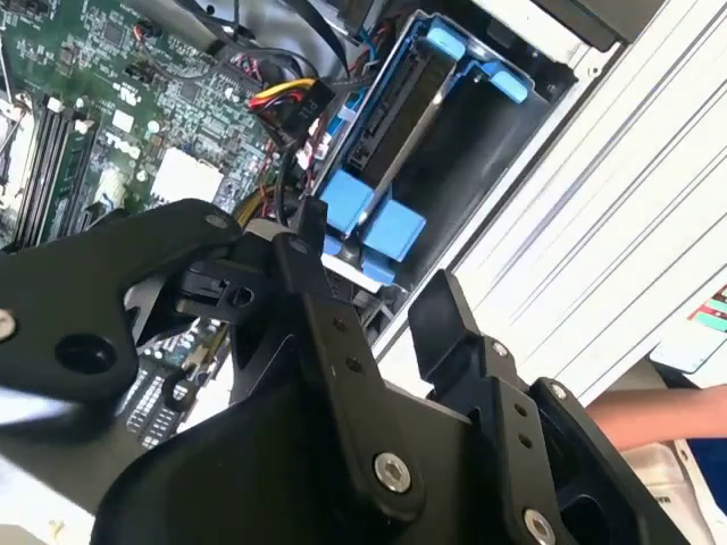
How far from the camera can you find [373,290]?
0.765 feet

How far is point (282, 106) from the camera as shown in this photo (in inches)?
6.55

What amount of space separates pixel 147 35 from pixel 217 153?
87 millimetres

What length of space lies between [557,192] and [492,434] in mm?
333

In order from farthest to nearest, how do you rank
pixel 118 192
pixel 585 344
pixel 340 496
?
1. pixel 585 344
2. pixel 118 192
3. pixel 340 496

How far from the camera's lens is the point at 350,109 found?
0.790 ft

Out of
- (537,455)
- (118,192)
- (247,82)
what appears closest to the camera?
(537,455)

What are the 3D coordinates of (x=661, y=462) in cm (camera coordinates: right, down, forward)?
(39.0, 24.9, 58.0)

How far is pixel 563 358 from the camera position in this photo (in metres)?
0.449

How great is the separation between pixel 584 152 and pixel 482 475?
1.130ft

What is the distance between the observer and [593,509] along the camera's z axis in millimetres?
89

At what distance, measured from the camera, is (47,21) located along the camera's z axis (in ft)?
0.988

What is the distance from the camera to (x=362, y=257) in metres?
0.225

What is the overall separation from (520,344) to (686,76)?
0.845 ft

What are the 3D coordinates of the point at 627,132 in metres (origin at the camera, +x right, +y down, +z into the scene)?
(0.207, -0.110, 0.348)

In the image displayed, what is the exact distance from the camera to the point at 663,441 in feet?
1.919

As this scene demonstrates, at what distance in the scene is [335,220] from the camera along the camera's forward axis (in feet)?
0.709

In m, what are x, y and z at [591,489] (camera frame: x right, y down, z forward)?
(0.047, 0.045, 0.091)

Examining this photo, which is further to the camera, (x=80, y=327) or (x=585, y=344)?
(x=585, y=344)

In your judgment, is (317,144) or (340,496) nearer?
(340,496)

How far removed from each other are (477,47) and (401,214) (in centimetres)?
7.7

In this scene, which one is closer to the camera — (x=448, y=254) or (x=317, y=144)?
(x=448, y=254)

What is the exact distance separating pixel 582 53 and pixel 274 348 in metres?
0.160
